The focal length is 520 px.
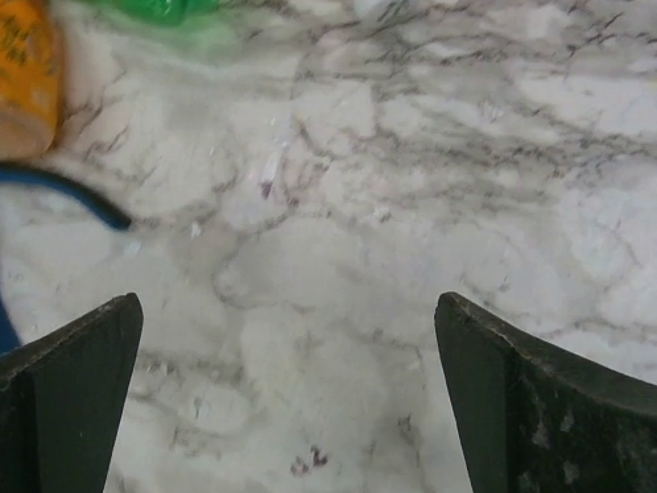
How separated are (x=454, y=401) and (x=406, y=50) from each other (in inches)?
7.10

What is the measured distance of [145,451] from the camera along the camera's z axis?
27.7 cm

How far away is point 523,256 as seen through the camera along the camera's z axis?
0.758ft

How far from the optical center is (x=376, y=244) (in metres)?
0.250

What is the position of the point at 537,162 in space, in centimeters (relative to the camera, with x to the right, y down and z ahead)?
(9.3, -3.7, 23.2)

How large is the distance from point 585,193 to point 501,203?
34mm

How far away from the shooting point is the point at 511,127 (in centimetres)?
23.6

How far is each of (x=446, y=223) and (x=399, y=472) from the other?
0.117 m

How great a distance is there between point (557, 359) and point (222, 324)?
200mm

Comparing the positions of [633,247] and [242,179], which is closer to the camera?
[633,247]

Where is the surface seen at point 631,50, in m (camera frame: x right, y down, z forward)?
(0.130, -0.084, 0.225)

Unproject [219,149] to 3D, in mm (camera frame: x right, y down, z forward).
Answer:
(-59, -52, 277)

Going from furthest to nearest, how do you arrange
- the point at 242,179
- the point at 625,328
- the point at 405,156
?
the point at 242,179, the point at 405,156, the point at 625,328

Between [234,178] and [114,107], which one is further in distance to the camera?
[114,107]

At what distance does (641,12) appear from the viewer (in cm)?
22.5

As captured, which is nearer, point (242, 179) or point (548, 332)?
point (548, 332)

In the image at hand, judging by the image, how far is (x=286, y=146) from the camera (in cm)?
26.6

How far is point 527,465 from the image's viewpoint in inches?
3.49

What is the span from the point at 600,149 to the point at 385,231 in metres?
0.099

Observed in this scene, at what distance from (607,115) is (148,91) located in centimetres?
23.6

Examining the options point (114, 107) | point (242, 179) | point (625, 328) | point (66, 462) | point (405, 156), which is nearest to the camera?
point (66, 462)

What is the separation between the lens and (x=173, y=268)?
0.918ft

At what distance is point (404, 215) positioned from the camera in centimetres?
24.7
